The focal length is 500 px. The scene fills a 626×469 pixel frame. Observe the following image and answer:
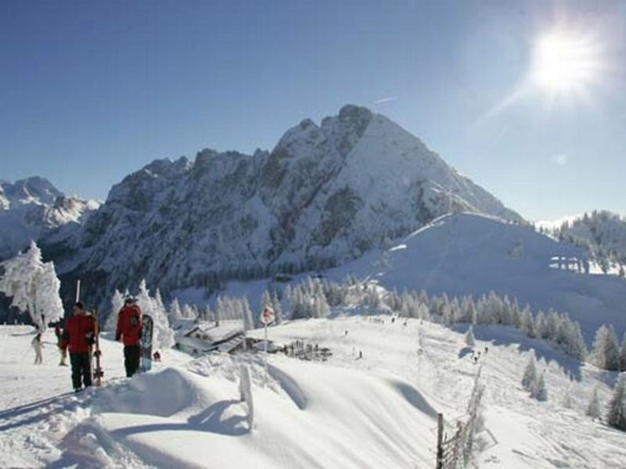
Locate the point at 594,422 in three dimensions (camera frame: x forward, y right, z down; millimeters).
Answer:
(51375, 28808, 19272)

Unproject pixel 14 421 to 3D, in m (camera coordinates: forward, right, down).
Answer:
(11.90, -7.08, 4.44)

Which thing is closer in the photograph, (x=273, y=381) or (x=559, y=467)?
(x=273, y=381)

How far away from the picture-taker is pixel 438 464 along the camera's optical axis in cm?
1390

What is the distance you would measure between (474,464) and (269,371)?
1282 centimetres

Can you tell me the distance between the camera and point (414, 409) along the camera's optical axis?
2389 cm

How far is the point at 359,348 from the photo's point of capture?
76.0 meters

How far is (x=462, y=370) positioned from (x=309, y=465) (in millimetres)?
61427

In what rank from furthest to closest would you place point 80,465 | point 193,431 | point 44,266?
point 44,266
point 193,431
point 80,465

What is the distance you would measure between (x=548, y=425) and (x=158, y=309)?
5420 cm

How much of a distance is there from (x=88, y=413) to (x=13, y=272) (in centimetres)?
3965

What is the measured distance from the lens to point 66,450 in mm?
10234

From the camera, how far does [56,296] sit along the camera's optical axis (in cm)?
4753

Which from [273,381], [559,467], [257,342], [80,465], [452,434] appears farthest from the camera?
[257,342]

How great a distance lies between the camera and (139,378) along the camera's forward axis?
46.7ft

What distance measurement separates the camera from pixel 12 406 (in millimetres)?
13492

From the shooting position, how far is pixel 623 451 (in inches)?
1501

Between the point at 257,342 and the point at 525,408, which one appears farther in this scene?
the point at 257,342

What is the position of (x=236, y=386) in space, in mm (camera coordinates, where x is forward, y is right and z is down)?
(16312, -2481, 4949)

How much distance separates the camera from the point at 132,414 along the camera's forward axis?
12156 mm

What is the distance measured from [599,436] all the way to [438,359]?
32428 millimetres

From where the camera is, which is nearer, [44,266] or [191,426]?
[191,426]

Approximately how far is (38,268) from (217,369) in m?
35.4
